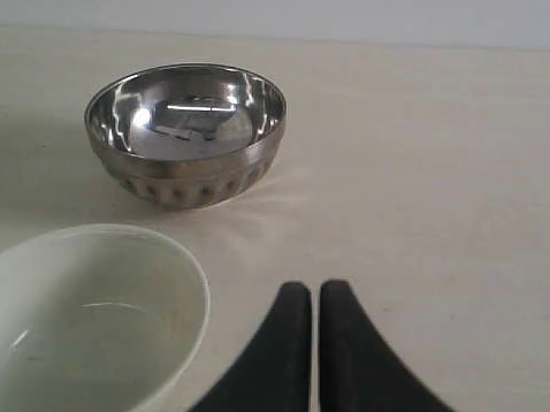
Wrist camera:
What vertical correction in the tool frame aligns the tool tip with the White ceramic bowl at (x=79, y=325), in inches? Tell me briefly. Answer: Shift 4.6 in down.
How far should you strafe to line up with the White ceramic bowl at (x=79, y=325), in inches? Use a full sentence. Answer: The side offset from the fingertips to the White ceramic bowl at (x=79, y=325) works out to 5.1 in left.
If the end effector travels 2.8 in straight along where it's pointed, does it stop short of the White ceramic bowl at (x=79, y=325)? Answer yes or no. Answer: yes
